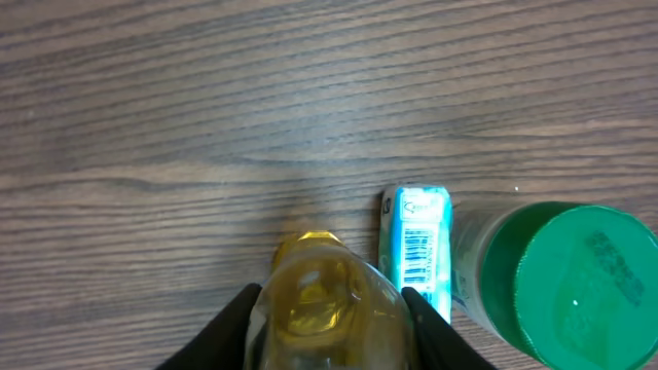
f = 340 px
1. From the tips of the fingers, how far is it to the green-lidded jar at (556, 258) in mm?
88
